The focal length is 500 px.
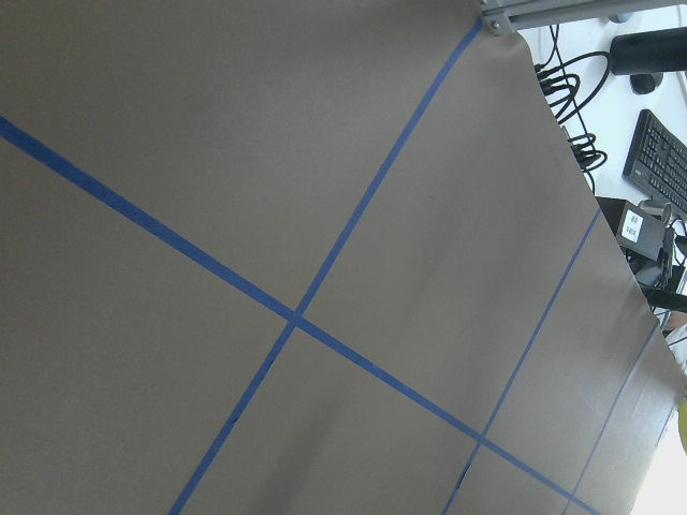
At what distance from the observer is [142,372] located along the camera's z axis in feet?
1.231

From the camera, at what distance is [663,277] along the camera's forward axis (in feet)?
3.810

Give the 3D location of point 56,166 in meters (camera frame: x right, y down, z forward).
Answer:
(-0.181, -0.059, 0.314)

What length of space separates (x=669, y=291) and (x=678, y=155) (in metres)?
0.322

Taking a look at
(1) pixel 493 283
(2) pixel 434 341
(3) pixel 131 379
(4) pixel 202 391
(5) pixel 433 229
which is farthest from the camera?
(1) pixel 493 283

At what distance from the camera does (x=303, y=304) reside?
45.6cm

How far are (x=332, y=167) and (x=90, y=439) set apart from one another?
0.941 feet

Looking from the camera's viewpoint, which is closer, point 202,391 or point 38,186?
point 38,186

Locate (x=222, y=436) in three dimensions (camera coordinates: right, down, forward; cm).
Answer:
(-10.4, 15.3, 43.0)

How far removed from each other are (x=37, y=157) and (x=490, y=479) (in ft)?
2.309

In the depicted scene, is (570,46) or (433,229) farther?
(570,46)

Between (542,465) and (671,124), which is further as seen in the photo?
(671,124)

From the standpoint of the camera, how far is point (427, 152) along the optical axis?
1.690 feet

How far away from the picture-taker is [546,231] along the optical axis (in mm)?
690

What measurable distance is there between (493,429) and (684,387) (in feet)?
2.761

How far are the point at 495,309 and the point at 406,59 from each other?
34.1 centimetres

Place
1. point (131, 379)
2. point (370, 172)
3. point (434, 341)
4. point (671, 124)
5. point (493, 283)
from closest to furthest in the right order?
point (131, 379) < point (370, 172) < point (434, 341) < point (493, 283) < point (671, 124)

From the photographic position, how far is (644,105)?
1.021 meters

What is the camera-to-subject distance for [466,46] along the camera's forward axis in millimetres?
517

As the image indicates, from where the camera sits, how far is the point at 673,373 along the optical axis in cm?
116.9

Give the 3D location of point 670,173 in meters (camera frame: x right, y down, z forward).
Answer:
(0.748, -0.198, 1.137)

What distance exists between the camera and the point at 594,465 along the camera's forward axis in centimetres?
97.6

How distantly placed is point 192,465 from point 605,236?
705mm
